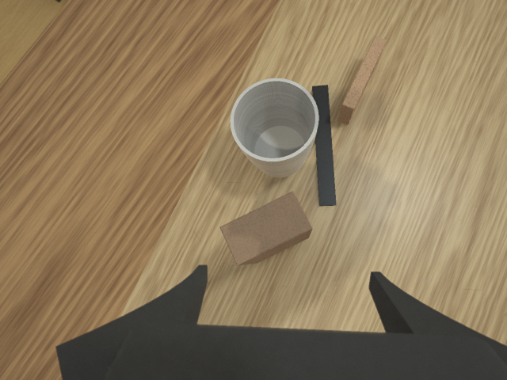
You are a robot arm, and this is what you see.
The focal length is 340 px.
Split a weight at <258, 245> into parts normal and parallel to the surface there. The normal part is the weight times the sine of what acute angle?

approximately 90 degrees

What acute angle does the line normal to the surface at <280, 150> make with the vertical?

approximately 0 degrees

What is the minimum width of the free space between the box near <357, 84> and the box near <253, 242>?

approximately 4.2 inches

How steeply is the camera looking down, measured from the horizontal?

approximately 76 degrees

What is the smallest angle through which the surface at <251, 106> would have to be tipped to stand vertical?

approximately 4 degrees

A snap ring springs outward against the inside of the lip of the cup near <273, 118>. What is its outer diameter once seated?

approximately 2.6 inches

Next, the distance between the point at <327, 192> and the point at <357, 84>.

approximately 4.3 inches

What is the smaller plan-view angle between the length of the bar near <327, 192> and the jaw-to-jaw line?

approximately 87 degrees

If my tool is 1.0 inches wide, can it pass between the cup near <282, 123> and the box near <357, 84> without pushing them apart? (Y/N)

Y

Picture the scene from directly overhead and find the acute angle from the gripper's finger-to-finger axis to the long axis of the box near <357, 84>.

approximately 66 degrees

